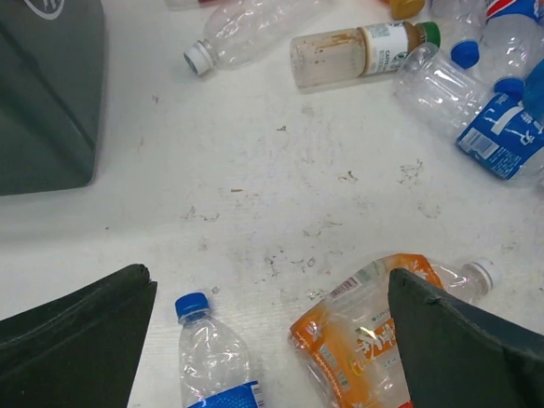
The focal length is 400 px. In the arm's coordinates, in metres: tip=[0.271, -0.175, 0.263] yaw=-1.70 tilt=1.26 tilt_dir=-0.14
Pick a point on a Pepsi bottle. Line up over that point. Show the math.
Pepsi bottle: at (215, 387)
Going straight down, the gripper lands at: (270, 343)
Offset right in the image ≈ -0.044 m
Offset up in the image ≈ -0.039 m
Image right, in the arm's axes = (cos(yaw), sin(yaw)) = (cos(-1.70), sin(-1.70)) = (-0.129, -0.992)
Image up, in the arm's axes = (-sin(yaw), cos(yaw)) = (0.992, -0.129)
Move = offset right × image right + offset up × image up = -0.044 × (-0.129, -0.992) + (-0.039) × (0.992, -0.129) = (-0.033, 0.049) m
Target = tip + move = (0.271, -0.175) + (-0.033, 0.049) = (0.238, -0.126) m
Distance to move = √((-0.033)² + 0.049²) = 0.059 m
Lined up before the move (within 0.02 m)? 0.059 ≥ 0.02, so no
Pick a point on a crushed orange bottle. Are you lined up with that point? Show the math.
Crushed orange bottle: at (355, 349)
Going straight down, the gripper lands at: (270, 343)
Offset right in the image ≈ 0.068 m
Offset up in the image ≈ -0.010 m
Image right, in the arm's axes = (cos(yaw), sin(yaw)) = (cos(-1.70), sin(-1.70)) = (-0.129, -0.992)
Image up, in the arm's axes = (-sin(yaw), cos(yaw)) = (0.992, -0.129)
Move = offset right × image right + offset up × image up = 0.068 × (-0.129, -0.992) + (-0.010) × (0.992, -0.129) = (-0.019, -0.066) m
Target = tip + move = (0.271, -0.175) + (-0.019, -0.066) = (0.252, -0.241) m
Distance to move = √((-0.019)² + (-0.066)²) = 0.069 m
Lined up (within 0.02 m)? 0.069 ≥ 0.02, so no
